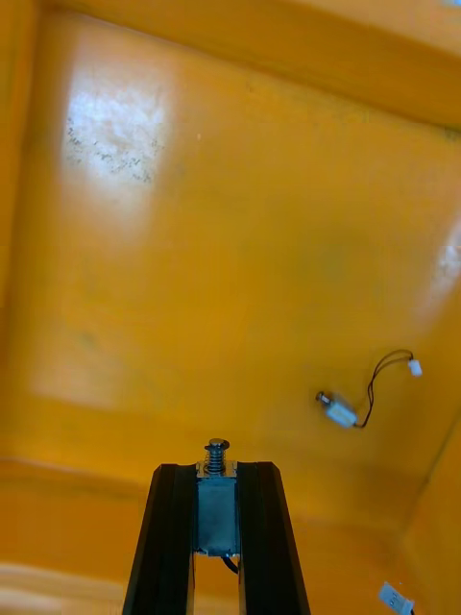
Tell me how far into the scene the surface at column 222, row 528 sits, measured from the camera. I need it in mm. 91
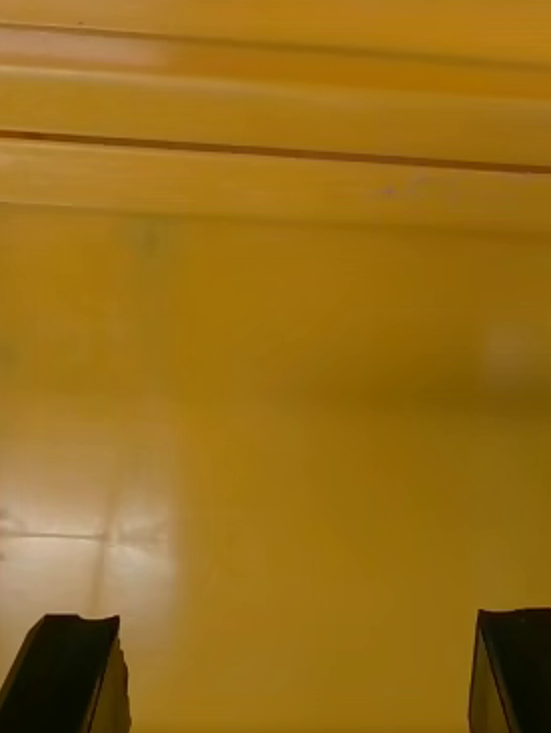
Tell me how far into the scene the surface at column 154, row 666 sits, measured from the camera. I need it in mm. 321
